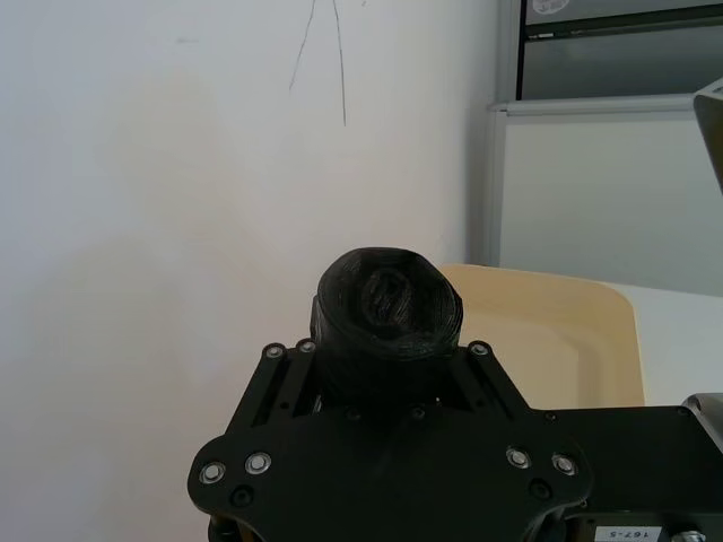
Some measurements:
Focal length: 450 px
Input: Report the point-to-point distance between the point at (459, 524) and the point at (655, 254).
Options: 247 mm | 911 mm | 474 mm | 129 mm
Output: 911 mm
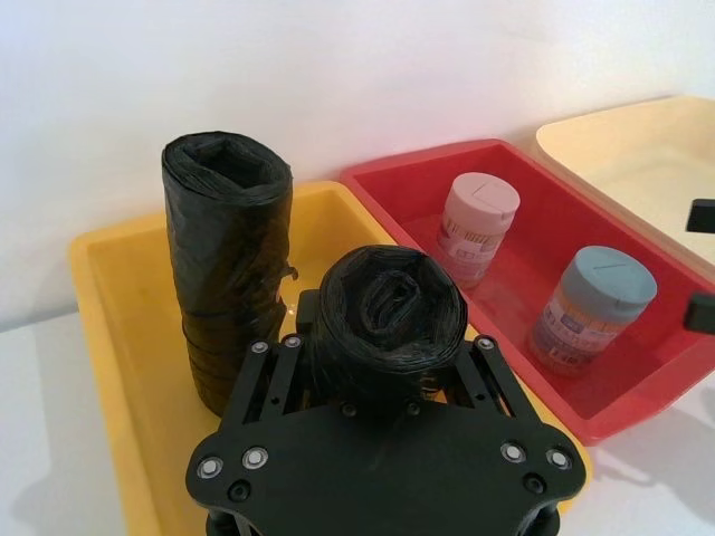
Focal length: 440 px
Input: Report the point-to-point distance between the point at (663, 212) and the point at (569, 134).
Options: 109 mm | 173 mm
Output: 173 mm
